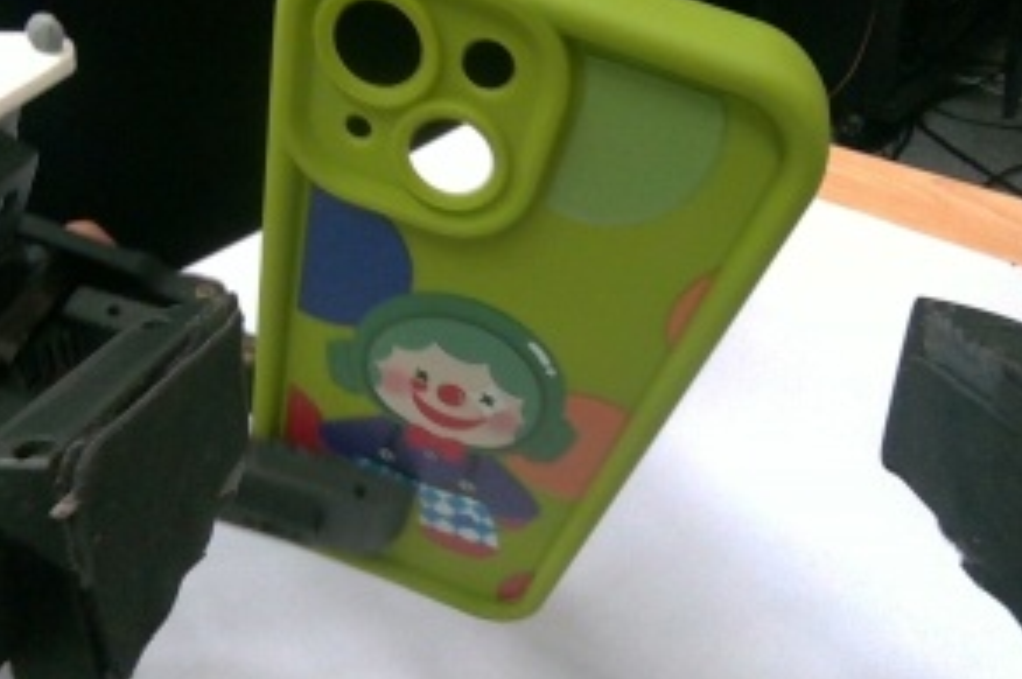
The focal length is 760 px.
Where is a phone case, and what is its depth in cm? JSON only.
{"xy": [512, 274], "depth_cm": 11.8}
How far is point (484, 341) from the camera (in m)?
0.129
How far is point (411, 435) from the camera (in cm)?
15.1
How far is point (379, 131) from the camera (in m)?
0.106
